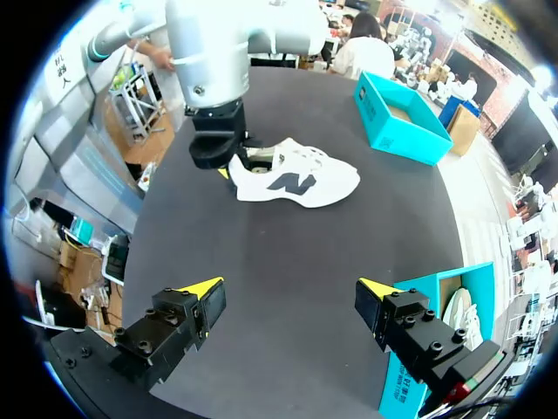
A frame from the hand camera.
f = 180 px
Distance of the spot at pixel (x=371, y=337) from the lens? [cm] 30.3
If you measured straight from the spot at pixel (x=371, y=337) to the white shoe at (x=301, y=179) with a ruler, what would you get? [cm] 37.0
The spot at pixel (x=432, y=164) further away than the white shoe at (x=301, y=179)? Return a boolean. true
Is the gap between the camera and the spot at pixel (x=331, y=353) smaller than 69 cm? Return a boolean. true
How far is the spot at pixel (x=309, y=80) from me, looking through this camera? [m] 0.692
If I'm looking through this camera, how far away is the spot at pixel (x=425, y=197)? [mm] 469
